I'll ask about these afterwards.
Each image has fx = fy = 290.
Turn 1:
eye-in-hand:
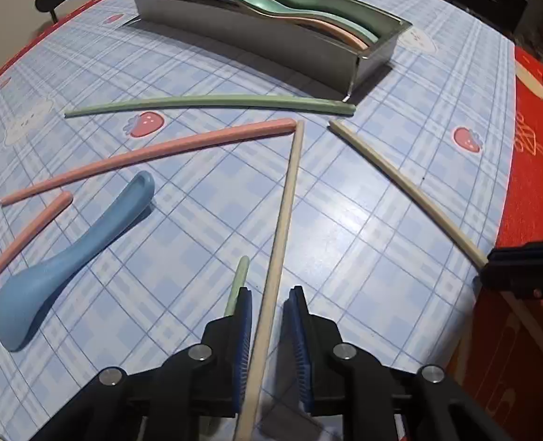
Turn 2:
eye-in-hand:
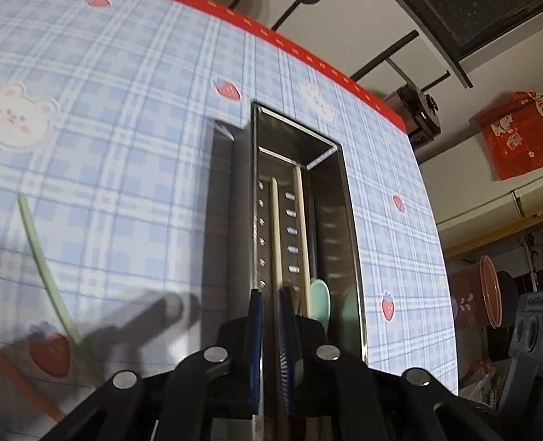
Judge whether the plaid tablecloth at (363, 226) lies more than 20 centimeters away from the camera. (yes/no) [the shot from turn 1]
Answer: No.
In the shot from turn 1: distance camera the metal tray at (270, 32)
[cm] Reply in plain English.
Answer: It's 18 centimeters away.
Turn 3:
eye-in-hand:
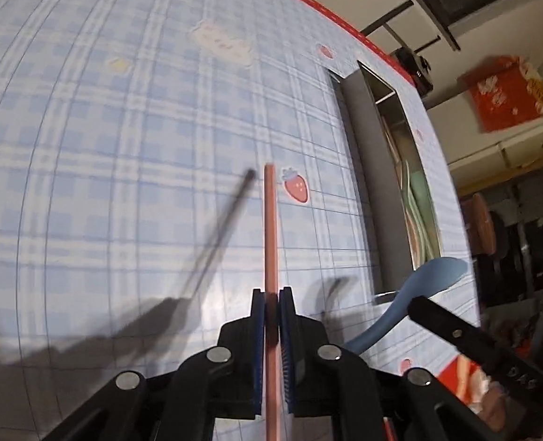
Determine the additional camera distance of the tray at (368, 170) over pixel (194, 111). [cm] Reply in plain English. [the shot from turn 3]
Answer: 11 centimeters farther.
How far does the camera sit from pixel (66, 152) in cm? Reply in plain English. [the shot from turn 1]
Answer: It's roughly 17 centimeters from the lens.
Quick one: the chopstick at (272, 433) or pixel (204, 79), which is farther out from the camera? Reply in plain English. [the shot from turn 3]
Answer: Pixel (204, 79) lies farther out.
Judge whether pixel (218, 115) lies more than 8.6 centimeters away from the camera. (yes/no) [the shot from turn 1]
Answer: Yes.
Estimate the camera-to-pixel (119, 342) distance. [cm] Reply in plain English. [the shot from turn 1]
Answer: Maybe 12 centimeters.
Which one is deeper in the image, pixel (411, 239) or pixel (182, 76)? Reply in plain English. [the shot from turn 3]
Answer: I think pixel (411, 239).
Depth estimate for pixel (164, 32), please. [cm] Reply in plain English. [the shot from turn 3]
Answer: 19 centimeters, roughly.
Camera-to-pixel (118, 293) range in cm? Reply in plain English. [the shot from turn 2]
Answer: Around 14 centimeters.
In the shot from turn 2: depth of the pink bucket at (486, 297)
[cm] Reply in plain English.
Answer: 71 centimeters from the camera.
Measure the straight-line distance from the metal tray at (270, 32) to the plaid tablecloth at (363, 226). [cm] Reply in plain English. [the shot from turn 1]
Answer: The distance is about 15 centimeters.
